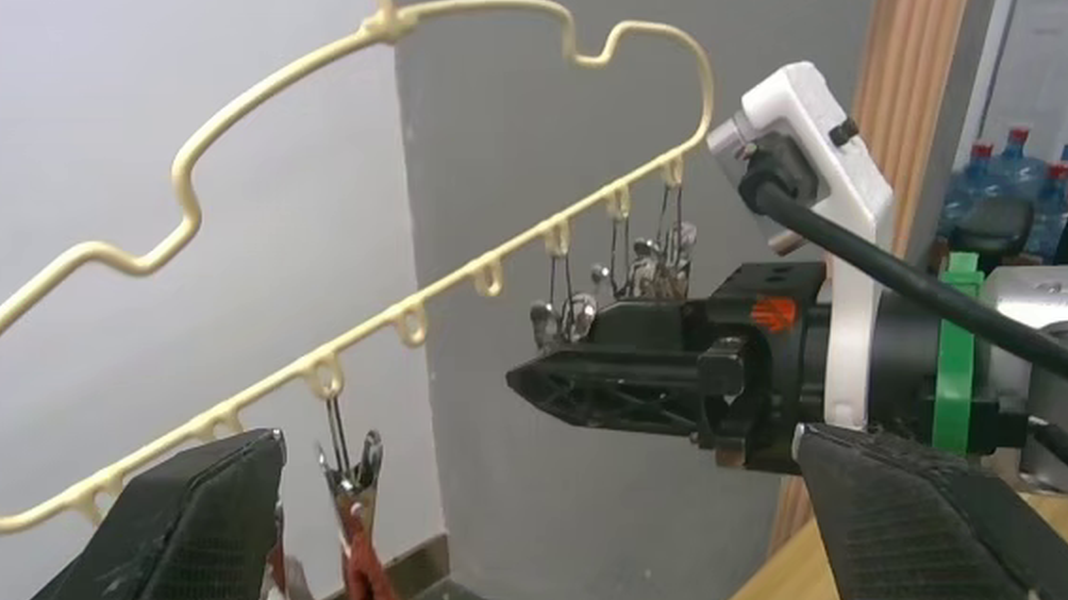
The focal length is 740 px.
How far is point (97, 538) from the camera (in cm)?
7.0
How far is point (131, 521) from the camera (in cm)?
7.1
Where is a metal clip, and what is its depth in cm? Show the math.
Position in the image: (361, 495)
Edges: (325, 477), (378, 477)
Size in pixels = 378 − 325 = 53 px
True size ≈ 1.5 cm
Depth = focal length × true size / size in pixels = 740 × 1.5 / 53 = 20.9 cm
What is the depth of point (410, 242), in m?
1.078
